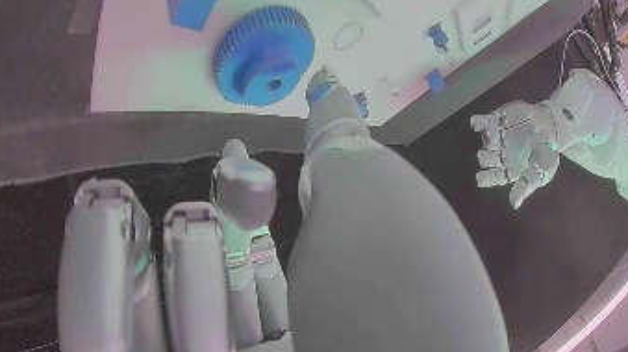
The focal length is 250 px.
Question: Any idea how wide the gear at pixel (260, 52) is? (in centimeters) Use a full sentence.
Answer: The gear at pixel (260, 52) has a width of 5.8 centimeters.

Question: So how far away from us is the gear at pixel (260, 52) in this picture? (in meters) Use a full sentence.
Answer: The gear at pixel (260, 52) sits 0.124 meters from the camera.

